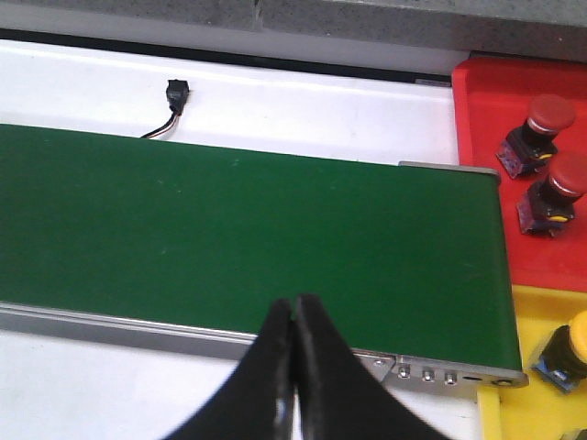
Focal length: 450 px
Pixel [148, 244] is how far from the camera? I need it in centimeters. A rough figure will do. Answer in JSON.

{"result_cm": 32}

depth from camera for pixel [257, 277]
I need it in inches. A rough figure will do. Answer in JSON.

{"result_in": 12}

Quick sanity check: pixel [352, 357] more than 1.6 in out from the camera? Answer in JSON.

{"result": true}

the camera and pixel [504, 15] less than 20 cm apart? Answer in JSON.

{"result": false}

